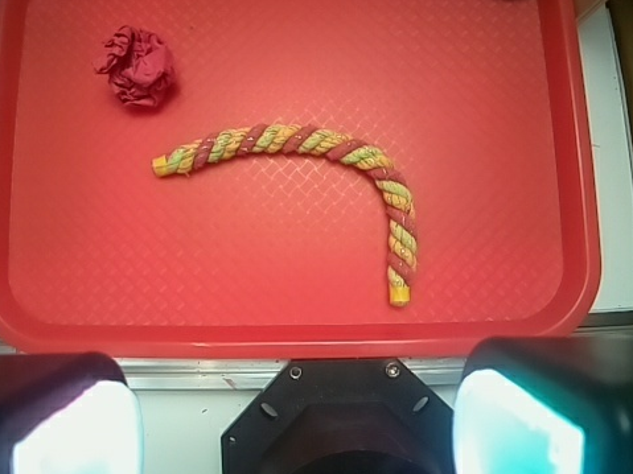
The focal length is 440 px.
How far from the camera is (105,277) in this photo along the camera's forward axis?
288 mm

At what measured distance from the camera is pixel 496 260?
29.7cm

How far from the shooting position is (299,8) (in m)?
0.305

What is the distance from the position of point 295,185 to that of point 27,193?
192 millimetres

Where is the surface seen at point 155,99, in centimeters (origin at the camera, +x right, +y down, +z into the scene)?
(-10.9, -9.4, 28.6)

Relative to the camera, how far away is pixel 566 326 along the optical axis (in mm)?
287

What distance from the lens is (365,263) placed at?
295mm

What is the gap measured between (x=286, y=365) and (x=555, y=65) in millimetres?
276

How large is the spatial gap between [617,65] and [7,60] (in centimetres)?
45.1

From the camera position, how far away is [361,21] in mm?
305

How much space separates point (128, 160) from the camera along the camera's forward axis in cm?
29.4

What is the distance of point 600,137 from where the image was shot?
0.309 m

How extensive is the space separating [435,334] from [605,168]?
0.170 metres

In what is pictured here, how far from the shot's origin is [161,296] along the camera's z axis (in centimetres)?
28.9

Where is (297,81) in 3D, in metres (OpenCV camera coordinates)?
(-0.012, -0.109, 0.301)

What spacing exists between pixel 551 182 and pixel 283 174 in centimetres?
18.4

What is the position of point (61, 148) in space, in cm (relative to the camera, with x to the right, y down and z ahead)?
(-18.2, -6.3, 29.3)

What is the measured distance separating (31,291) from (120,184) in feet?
0.322
